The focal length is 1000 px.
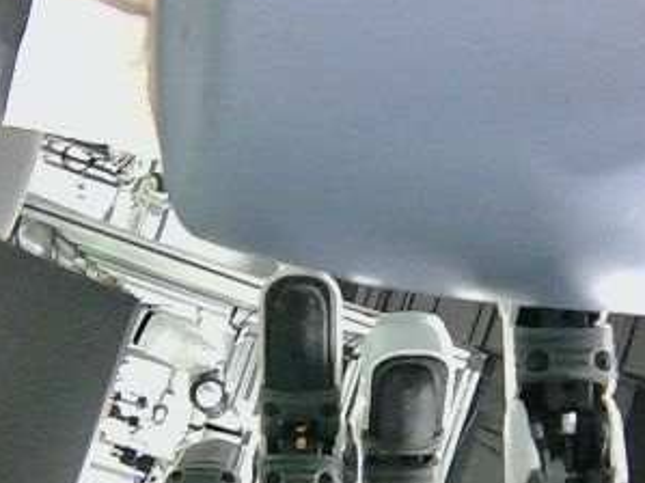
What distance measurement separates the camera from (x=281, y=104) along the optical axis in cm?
11.1

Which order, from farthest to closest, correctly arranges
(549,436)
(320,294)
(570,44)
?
(320,294), (549,436), (570,44)

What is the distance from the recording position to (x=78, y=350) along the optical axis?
0.534 meters

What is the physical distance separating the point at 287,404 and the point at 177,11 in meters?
0.111

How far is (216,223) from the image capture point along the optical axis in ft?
0.414

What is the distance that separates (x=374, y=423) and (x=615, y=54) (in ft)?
0.402

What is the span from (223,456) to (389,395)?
0.128 feet

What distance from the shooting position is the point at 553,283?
132 mm

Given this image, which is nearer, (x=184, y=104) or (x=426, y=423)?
(x=184, y=104)

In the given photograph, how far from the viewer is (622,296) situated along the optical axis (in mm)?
134

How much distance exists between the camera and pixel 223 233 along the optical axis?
13.0 cm

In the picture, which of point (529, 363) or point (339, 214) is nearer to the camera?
point (339, 214)

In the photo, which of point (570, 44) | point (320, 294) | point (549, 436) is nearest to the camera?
point (570, 44)

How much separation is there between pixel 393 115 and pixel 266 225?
24mm

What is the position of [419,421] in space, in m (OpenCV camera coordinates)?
(0.021, 0.039, 0.212)

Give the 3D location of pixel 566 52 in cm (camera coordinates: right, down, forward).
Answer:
(2.6, -2.0, 10.7)

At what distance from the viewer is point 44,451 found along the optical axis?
0.554 m

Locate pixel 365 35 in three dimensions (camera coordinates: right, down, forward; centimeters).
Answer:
(0.5, -2.2, 10.7)

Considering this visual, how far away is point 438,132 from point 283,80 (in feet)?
0.059

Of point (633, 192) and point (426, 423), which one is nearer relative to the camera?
point (633, 192)

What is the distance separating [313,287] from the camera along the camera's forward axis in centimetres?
20.9

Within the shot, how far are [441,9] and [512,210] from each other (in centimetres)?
2.6

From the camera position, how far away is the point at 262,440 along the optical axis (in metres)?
0.207
